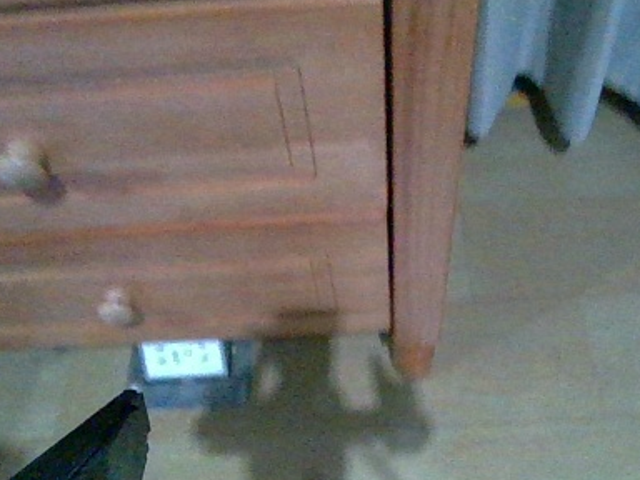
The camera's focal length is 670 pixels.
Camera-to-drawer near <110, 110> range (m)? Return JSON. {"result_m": 0.320}
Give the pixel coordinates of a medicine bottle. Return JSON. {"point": null}
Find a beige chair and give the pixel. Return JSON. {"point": null}
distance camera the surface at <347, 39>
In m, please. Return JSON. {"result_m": 0.289}
